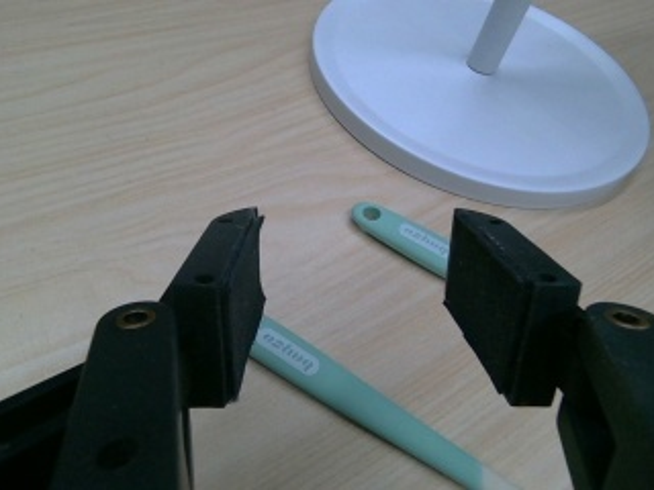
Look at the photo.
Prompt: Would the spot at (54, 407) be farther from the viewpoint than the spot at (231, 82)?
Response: No

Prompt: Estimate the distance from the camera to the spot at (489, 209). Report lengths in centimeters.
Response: 21.9 centimeters

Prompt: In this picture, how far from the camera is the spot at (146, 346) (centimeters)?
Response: 6.6 centimeters

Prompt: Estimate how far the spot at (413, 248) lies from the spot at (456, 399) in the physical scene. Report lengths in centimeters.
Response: 6.2 centimeters

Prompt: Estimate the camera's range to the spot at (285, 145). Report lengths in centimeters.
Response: 22.2 centimeters

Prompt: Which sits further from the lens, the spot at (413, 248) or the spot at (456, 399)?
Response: The spot at (413, 248)

